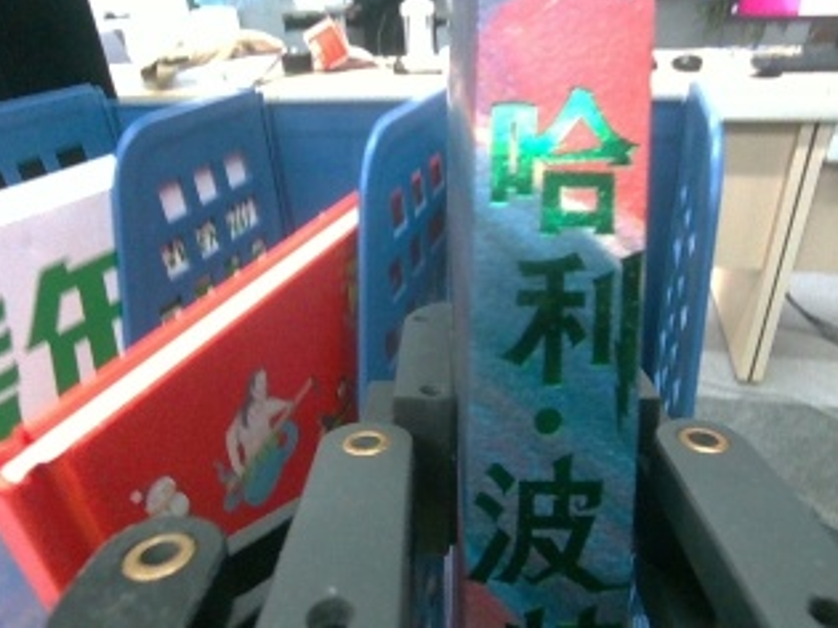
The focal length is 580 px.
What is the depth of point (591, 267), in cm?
6.1
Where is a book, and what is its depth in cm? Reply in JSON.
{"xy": [182, 435], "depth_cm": 10.8}
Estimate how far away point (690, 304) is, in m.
0.148
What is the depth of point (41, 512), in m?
0.085
